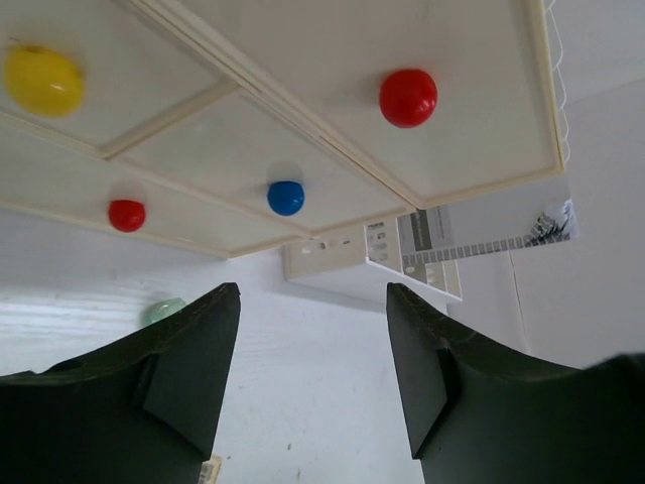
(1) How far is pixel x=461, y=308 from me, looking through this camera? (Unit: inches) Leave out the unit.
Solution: 32.5
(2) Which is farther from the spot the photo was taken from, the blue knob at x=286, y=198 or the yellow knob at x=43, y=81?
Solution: blue knob
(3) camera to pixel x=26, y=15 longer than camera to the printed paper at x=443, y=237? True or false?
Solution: false
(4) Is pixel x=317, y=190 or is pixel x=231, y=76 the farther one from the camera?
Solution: pixel x=317, y=190
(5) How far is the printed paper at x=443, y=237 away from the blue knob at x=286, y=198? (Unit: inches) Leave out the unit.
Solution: 11.8
